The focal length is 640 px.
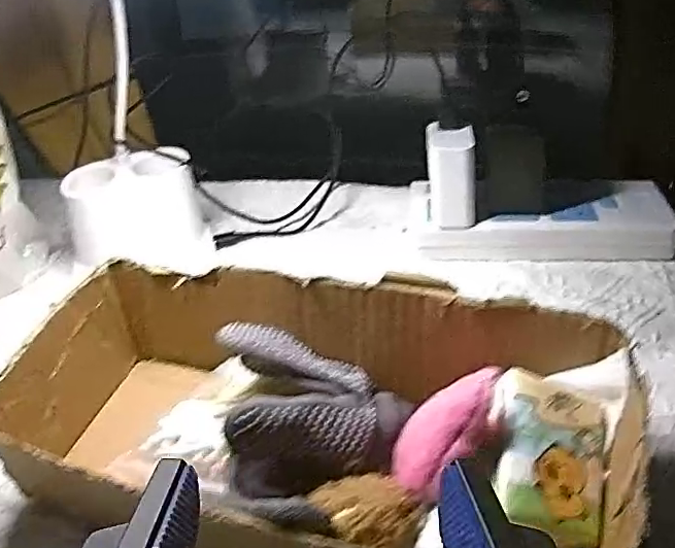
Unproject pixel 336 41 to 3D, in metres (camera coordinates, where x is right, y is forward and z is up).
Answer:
(0.000, 0.506, 0.194)

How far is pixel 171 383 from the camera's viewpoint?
0.34 meters

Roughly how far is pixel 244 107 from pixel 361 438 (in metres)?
0.37

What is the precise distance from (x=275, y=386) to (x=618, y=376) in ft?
0.48

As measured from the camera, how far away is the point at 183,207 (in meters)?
0.43

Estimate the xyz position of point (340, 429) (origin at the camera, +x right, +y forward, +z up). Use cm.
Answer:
(0.1, 23.9, -5.9)

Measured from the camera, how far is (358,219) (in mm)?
476

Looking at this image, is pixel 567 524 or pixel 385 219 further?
pixel 385 219

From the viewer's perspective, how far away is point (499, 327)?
27.2 centimetres

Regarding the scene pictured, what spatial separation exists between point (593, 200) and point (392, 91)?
0.641ft

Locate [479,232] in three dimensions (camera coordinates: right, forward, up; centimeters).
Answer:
(9.3, 40.9, 2.8)

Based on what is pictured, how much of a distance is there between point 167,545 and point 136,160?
375mm

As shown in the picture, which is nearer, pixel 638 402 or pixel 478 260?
pixel 638 402

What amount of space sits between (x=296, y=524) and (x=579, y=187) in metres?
0.35

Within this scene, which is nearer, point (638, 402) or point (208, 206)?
point (638, 402)

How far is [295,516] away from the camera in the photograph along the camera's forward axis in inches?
7.29

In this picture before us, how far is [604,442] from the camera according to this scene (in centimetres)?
23.2

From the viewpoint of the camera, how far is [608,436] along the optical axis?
23.3cm

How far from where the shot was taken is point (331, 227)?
0.47 meters

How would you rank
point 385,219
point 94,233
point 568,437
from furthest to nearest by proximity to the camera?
point 385,219 → point 94,233 → point 568,437

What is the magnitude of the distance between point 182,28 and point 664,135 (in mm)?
413

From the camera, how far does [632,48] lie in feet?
1.50

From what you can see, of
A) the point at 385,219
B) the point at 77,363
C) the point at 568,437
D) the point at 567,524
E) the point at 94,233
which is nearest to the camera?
the point at 567,524
